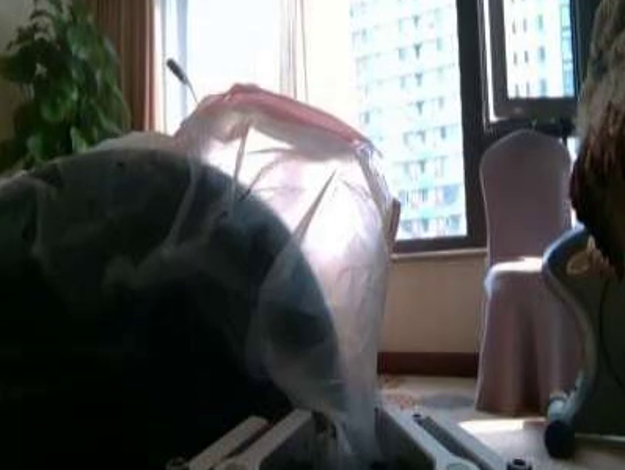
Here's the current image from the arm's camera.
From the camera, how far is the spot at pixel (256, 444)?
(A) 10 cm (B) 15 cm
(B)
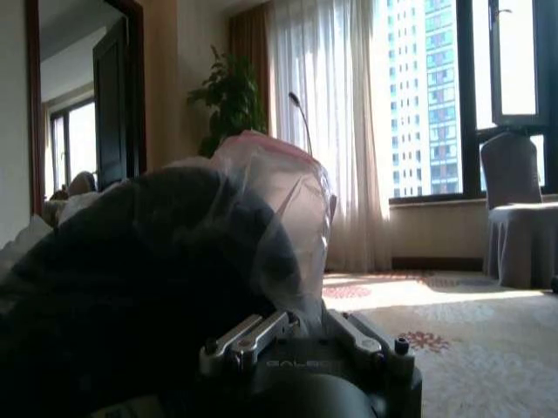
From the camera, how far is the spot at pixel (468, 279)?
(A) 221 cm (B) 156 cm
(A)
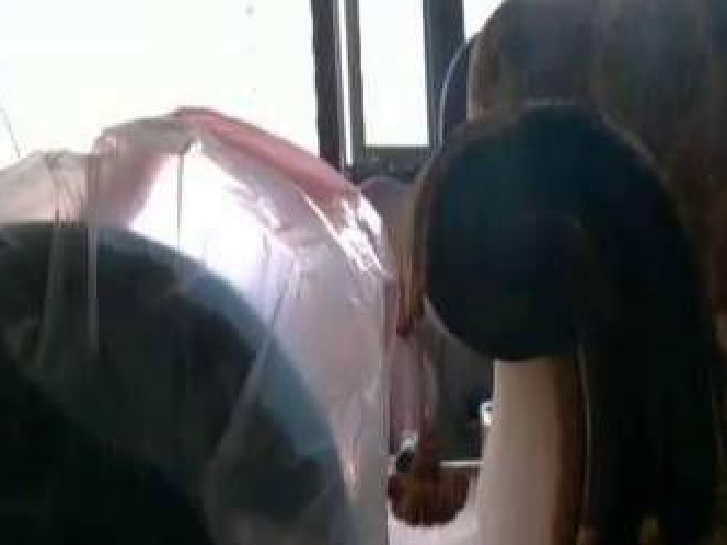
From the camera, how far is the spot at pixel (106, 467)?
(A) 4 cm (B) 20 cm (C) 9 cm
(B)
